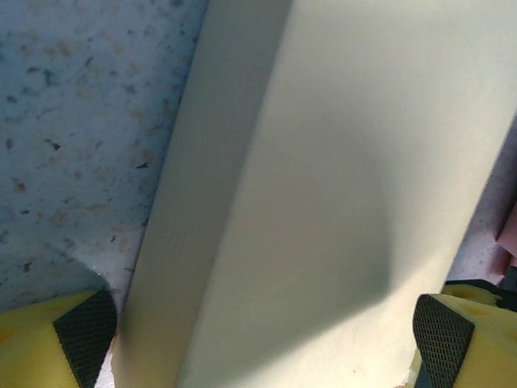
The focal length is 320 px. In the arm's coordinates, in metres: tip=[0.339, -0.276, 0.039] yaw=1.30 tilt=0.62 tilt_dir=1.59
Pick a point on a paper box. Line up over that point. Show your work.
Paper box: at (323, 177)
Where the gripper would land: (262, 309)
Offset right in the image ≈ 0.008 m
Offset up in the image ≈ 0.043 m
Image right, in the arm's axes = (cos(yaw), sin(yaw)) = (cos(1.30), sin(1.30)) = (0.267, 0.964)
Image up, in the arm's axes = (-sin(yaw), cos(yaw)) = (-0.964, 0.267)
Move = offset right * image right + offset up * image up = 0.008 * (0.267, 0.964) + 0.043 * (-0.964, 0.267) = (-0.039, 0.019) m
Goal = tip + move = (0.339, -0.276) + (-0.039, 0.019) = (0.300, -0.257) m
Distance to move = sqrt((-0.039)^2 + 0.019^2) = 0.043 m
Lined up before moving (within 0.02 m)? 0.043 >= 0.02, so no
